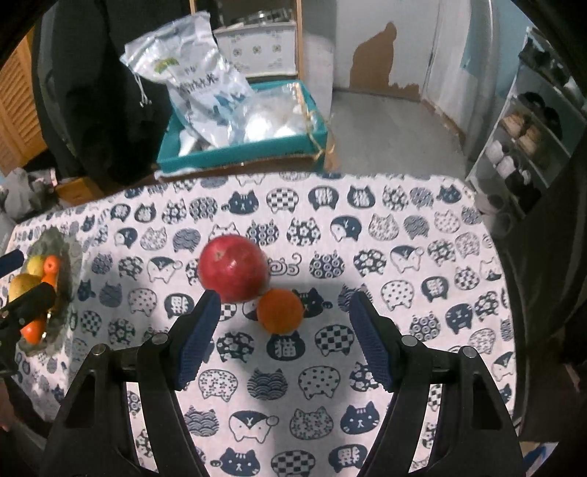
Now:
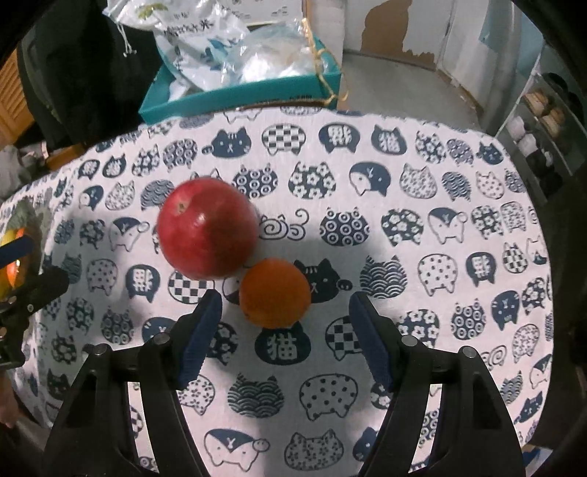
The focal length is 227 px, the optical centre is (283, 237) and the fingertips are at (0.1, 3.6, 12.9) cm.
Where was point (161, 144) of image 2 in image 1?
[186, 199]
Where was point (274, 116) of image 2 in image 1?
[274, 181]
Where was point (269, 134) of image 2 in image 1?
[271, 197]
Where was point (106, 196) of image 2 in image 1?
[140, 238]
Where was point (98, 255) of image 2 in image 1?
[138, 285]
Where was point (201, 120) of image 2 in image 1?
[219, 182]
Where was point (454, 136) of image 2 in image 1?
[417, 185]
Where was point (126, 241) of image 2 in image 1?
[164, 276]
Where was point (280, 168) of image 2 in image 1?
[281, 224]
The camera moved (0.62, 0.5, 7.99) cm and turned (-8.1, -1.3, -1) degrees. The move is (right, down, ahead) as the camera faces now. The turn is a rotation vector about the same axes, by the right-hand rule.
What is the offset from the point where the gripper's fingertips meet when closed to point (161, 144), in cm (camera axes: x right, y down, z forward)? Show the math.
In image 1: (186, 199)
Lens distortion: too large to triangulate
Estimated depth ~ 20.7 cm
Right of the camera ~ -13.4 cm
Down from the camera ~ -10.1 cm
Offset = (right, down, depth) - fingertips = (-13.4, -10.1, 20.7) - (0.1, 3.6, 12.9) = (-13.5, -13.7, 7.8) cm
Would closing now pinch that exact spot? no
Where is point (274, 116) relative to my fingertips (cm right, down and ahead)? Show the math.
In image 1: (274, 181)
Lens distortion: too large to triangulate
Estimated depth ~ 20.3 cm
Right of the camera ~ -1.0 cm
Down from the camera ~ -12.0 cm
Offset = (right, down, depth) - fingertips = (-1.0, -12.0, 20.3) - (0.1, 3.6, 12.9) = (-1.1, -15.6, 7.4) cm
Would closing now pinch that exact spot? no
